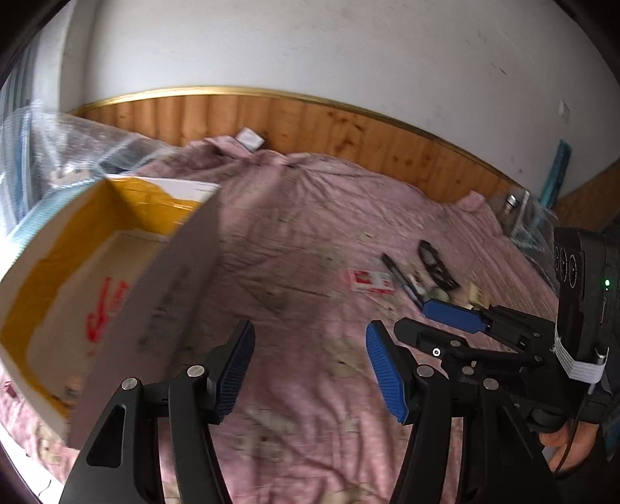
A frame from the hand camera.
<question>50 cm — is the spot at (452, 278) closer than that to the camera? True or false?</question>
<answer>True</answer>
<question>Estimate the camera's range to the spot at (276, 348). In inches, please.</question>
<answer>Around 10.3 in.</answer>
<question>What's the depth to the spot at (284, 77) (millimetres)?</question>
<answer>The spot at (284, 77) sits about 504 mm away.</answer>
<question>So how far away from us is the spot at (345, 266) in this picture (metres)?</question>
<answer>The spot at (345, 266) sits about 0.395 m away.</answer>
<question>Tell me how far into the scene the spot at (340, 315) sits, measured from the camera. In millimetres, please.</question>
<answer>It's about 315 mm away.</answer>
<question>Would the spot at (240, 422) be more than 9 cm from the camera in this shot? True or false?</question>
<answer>True</answer>
